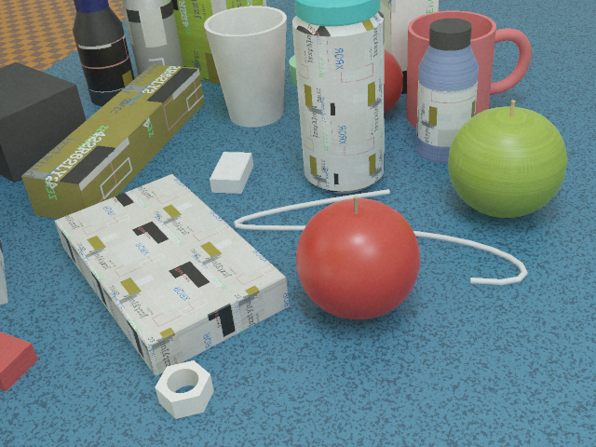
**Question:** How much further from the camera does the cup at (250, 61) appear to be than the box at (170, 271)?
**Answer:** Approx. 5.9 inches.

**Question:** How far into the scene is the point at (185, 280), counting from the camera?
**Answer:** Approx. 16.8 inches.

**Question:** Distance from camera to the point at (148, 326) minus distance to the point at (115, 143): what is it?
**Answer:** Approx. -5.9 inches.

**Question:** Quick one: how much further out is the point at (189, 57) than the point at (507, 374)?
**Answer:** Approx. 12.8 inches.

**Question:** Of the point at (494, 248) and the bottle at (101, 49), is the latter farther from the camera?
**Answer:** Yes.

